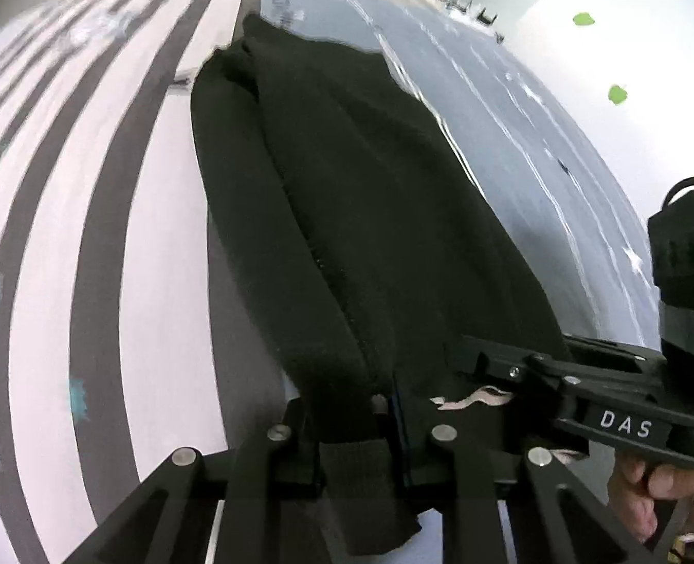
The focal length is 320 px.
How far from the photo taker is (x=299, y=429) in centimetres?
8.1

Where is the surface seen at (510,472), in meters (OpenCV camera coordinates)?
(0.039, 0.046, 0.059)

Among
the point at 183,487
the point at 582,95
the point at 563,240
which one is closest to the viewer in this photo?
the point at 183,487

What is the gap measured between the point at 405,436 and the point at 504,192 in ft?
1.26

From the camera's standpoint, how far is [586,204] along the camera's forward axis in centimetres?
47.1

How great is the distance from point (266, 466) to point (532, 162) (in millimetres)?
559

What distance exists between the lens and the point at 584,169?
0.55 metres

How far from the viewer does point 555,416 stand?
0.08 m

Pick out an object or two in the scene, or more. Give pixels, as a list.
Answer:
- black garment (350, 208)

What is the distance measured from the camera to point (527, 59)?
0.90 meters

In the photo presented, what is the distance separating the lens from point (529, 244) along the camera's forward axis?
34.3 cm

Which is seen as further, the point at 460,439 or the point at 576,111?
the point at 576,111

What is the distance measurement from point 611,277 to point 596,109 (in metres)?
0.76

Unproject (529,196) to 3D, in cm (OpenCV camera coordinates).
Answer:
(26.1, -12.5, 39.0)

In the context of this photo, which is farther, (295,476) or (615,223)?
(615,223)

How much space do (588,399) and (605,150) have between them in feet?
3.61

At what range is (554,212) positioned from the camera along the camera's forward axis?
1.323ft

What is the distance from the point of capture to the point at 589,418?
6.9cm
